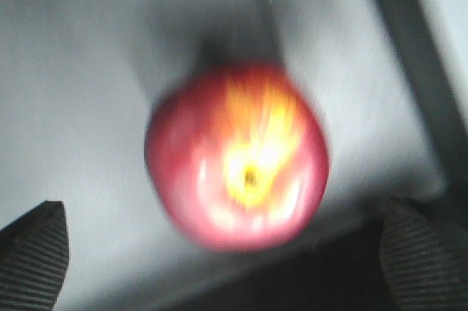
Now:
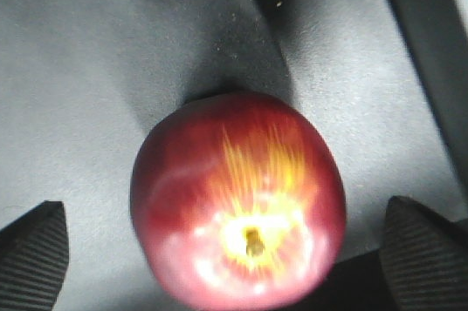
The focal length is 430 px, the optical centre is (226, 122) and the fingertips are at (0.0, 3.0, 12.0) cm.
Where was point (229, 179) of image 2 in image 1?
[231, 116]
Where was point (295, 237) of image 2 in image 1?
[285, 177]
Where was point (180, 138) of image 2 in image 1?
[190, 91]
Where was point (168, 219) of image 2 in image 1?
[180, 157]
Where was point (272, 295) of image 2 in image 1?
[266, 232]
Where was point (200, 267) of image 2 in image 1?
[206, 201]
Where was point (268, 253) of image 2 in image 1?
[263, 191]
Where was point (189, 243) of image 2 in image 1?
[197, 178]
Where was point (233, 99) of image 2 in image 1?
[234, 61]
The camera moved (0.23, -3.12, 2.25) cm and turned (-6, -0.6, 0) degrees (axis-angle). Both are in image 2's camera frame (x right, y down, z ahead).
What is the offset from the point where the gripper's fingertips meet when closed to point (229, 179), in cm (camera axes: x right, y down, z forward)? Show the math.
In image 1: (231, 116)
Lens distortion: small
With the camera's turn undone = (231, 116) rotated by (6, 0.6, 0) degrees = (236, 71)
Parallax in y = 71 - 179 = -108 px
Pixels from centre = 71 - 122 = -51 px
Depth = (focal length * move down - pixels from centre * move ahead) / parallax = (430 * (-3.12) - (-51) * 2.25) / (-108) = (-1341.6 - (-114.75)) / (-108) = -1226.85 / (-108) = 11.4 cm
Right of the camera = (x - centre x) * depth / focal length = (229 - 226) * 11.4 / 430 = 0.1 cm
Down from the camera = (y - centre y) * depth / focal length = (179 - 122) * 11.4 / 430 = 1.5 cm
Offset = (right, down, depth) - fingertips = (0.1, 1.5, 11.4) - (0.0, 3.0, 12.0) = (0.1, -1.5, -0.6) cm
Would closing now pinch that exact spot? maybe
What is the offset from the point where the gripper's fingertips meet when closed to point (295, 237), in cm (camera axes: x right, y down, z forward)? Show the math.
In image 1: (285, 177)
Lens distortion: small
With the camera's turn undone = (285, 177) rotated by (6, 0.6, 0) degrees = (289, 132)
Parallax in y = 132 - 237 = -105 px
Pixels from centre = 132 - 122 = 10 px
Depth = (focal length * move down - pixels from centre * move ahead) / parallax = (430 * (-3.12) - 10 * 2.25) / (-105) = (-1341.6 - 22.5) / (-105) = -1364.1 / (-105) = 13.0 cm
Right of the camera = (x - centre x) * depth / focal length = (295 - 226) * 13.0 / 430 = 2.1 cm
Down from the camera = (y - centre y) * depth / focal length = (237 - 122) * 13.0 / 430 = 3.5 cm
Offset = (right, down, depth) - fingertips = (2.1, 3.5, 13.0) - (0.0, 3.0, 12.0) = (2.1, 0.5, 1.0) cm
Would closing now pinch that exact spot? maybe
